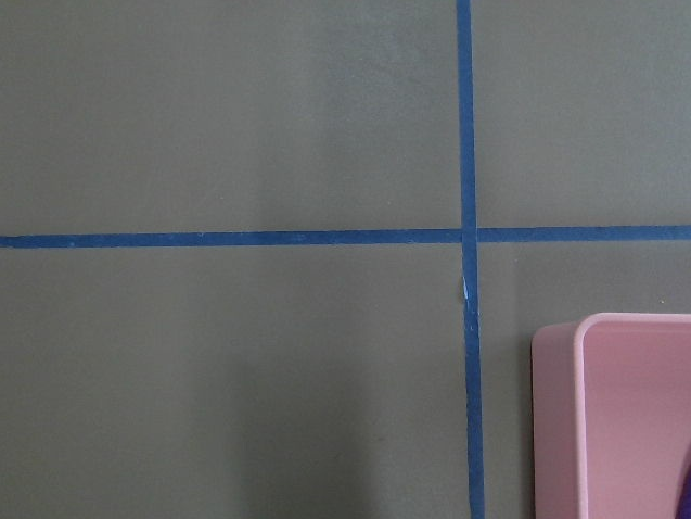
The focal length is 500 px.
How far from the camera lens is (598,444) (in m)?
0.328

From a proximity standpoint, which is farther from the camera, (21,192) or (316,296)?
(21,192)

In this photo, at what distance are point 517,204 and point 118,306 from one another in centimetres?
29.3

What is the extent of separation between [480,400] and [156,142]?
295mm

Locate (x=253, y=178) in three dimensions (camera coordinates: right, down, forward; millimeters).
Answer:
(-67, -59, 364)

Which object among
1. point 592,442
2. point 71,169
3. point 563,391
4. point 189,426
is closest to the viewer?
point 563,391

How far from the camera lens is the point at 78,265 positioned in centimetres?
36.8

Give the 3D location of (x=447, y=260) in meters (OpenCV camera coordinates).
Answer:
(0.071, 0.000, 0.349)

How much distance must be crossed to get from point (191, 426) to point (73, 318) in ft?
0.384

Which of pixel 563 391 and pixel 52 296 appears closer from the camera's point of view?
pixel 563 391

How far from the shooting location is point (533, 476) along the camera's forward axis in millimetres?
331

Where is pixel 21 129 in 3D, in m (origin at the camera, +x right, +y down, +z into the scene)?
(-0.247, -0.099, 0.381)

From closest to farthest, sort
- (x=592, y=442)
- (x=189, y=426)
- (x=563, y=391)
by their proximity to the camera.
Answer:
(x=563, y=391), (x=592, y=442), (x=189, y=426)

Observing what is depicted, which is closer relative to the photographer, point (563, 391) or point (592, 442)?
point (563, 391)

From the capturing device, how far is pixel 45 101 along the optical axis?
382 millimetres

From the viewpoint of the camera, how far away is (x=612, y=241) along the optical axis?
13.45 inches

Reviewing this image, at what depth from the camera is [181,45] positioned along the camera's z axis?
378 millimetres

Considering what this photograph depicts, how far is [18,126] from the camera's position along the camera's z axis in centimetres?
38.2

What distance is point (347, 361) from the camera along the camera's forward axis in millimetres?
347

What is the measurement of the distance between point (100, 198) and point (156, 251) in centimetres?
6.0

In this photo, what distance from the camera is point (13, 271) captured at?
371 mm

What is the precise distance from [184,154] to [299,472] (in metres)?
0.241

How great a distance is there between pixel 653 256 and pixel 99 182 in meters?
0.397
